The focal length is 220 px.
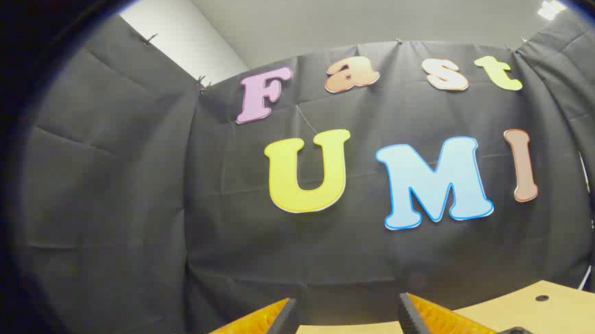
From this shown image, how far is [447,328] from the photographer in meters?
0.059

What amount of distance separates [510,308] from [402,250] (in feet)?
1.656

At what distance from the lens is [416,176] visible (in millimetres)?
687

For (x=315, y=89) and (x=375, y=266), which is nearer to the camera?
(x=375, y=266)

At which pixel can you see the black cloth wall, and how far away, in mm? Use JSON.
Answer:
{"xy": [332, 249], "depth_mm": 722}

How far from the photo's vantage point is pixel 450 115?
0.741 m

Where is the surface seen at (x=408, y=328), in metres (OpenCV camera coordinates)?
(0.059, 0.105, 0.080)

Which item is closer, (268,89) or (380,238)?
(380,238)

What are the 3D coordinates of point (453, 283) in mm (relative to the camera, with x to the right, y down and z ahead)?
(520, 448, 504)

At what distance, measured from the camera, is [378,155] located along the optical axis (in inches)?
31.30

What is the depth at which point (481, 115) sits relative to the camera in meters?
0.676

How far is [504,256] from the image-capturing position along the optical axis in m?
0.460

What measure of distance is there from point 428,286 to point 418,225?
0.845ft

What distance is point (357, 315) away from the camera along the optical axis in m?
0.589

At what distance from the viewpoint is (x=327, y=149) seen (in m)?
0.913

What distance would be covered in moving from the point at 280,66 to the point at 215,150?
2.558 ft

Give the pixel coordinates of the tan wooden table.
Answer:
(564, 314)

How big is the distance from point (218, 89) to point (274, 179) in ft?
3.449

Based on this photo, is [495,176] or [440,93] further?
[440,93]
